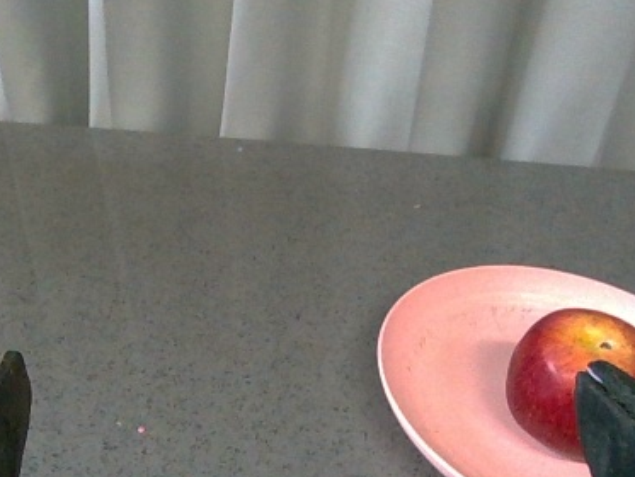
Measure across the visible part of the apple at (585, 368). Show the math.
Real span ≈ 8.2 cm
Endpoints: (520, 425), (634, 328)
Span in the image = √((634 − 520)² + (425 − 328)²) = 150 px
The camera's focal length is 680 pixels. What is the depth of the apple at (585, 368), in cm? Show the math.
Distance = focal length × real span ÷ span in the image = 680 × 8.2 ÷ 150 = 37.2 cm
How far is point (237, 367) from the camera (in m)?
0.451
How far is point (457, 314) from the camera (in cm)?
48.7
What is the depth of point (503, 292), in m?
0.500
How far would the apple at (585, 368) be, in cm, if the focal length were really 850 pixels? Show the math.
Distance = focal length × real span ÷ span in the image = 850 × 8.2 ÷ 150 = 46.5 cm
